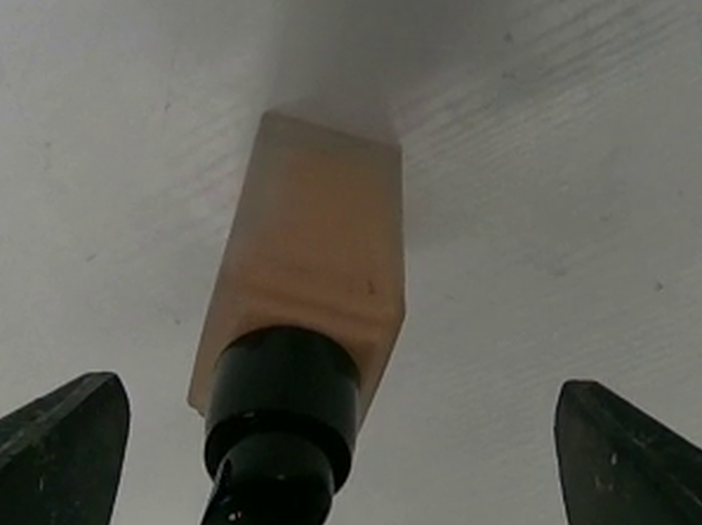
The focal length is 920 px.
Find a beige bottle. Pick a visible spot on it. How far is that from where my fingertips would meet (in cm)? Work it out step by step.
Where the fingertips would meet: pixel (340, 395), depth ≈ 14.9 cm
Beige bottle: pixel (307, 300), depth ≈ 14.6 cm
Forward = object depth - fingertip depth = 14.6 - 14.9 = -0.3 cm
Right of the fingertips ≈ -0.5 cm
Down from the fingertips ≈ -1.5 cm
Straight-line distance = √(forward² + right² + down²) = √((-0.3)² + (-0.5)² + (-1.5)²) = 1.6 cm
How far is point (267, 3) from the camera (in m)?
0.184
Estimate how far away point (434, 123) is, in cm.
19.8
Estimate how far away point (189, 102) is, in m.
0.196
